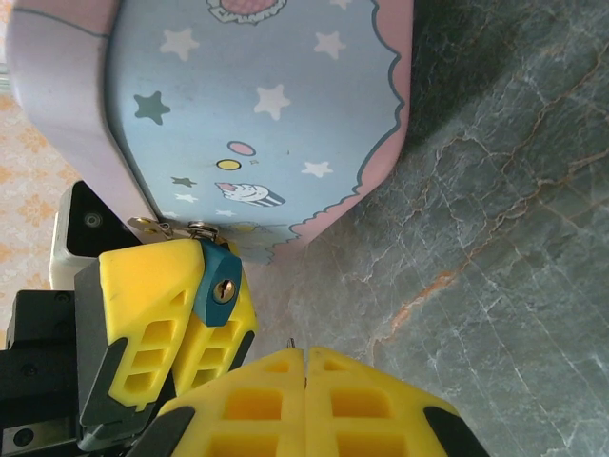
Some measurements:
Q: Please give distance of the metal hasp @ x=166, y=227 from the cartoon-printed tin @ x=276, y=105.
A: Approximately 8 cm
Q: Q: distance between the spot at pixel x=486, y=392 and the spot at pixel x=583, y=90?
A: Approximately 10 cm
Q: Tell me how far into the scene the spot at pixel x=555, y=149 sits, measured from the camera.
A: Approximately 11 cm
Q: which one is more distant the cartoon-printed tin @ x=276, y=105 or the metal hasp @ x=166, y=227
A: The metal hasp
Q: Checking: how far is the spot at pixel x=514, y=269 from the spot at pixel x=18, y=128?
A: Approximately 85 cm
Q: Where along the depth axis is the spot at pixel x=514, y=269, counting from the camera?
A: Approximately 12 cm
